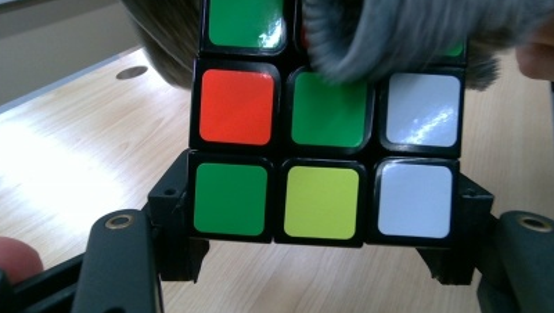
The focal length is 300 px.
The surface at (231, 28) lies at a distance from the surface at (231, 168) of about 3 centimeters.
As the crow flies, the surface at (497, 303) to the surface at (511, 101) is 30 centimeters.
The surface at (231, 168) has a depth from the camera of 7 centimeters.
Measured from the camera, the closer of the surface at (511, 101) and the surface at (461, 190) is the surface at (461, 190).
